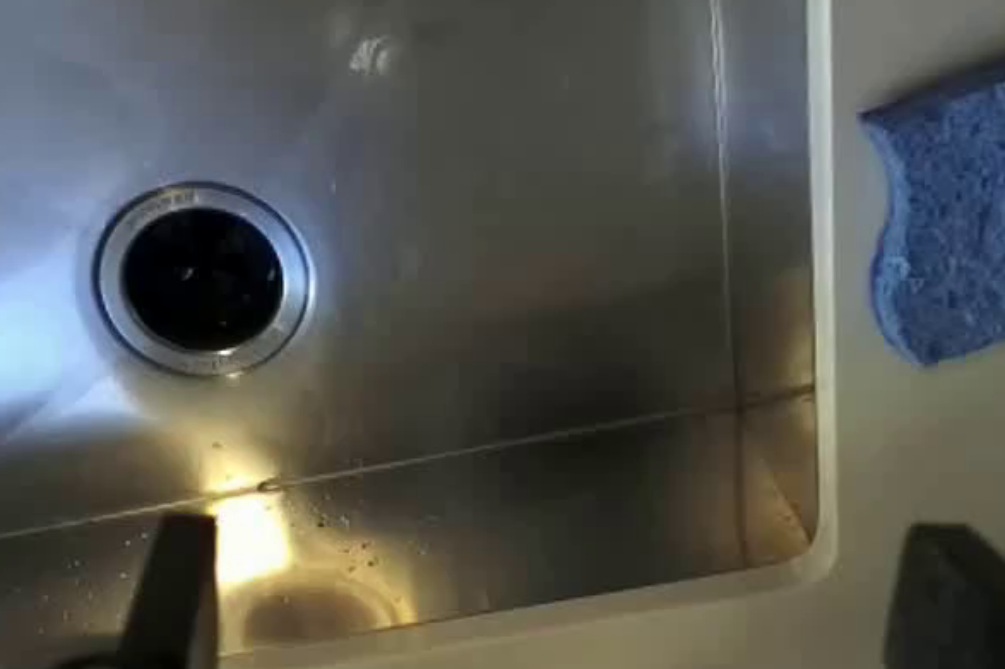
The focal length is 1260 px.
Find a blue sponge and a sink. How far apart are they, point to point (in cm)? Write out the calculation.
Blue sponge: at (975, 219), depth ≈ 47.4 cm
Sink: at (514, 190), depth ≈ 66.8 cm
Difference in the image plane ≈ 15.2 cm
Depth difference = 66.8 - 47.4 = 19.4 cm
Total distance = sqrt(difference in the image plane^2 + depth difference^2) = sqrt(15.2^2 + 19.4^2) = 24.6 cm
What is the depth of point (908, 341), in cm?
49.8
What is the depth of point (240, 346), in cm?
72.0
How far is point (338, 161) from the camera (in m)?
0.66
